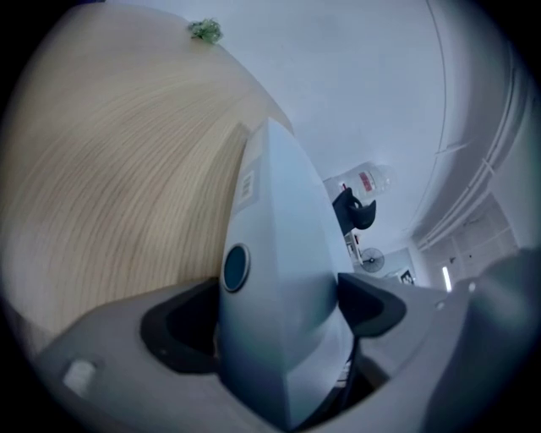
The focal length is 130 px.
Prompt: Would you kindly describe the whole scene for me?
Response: A wide-angle view shows a light wood-grain surface with a pale box-like object between the jaws of a grey and black gripper. A small green plant-like item sits near the edge of the surface. The background is a pale room with a fan and a bright light.

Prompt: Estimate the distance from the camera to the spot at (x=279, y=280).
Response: 5.8cm.

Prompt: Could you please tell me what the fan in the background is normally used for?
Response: A fan is normally used to move air and keep people cool.

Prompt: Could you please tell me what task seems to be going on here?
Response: The gripper seems to be grasping or handling a pale box-like object at a wooden surface.

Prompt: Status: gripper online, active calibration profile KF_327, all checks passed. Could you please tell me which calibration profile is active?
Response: The active profile is KF_327.

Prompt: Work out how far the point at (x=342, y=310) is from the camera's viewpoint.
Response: 7.3cm.

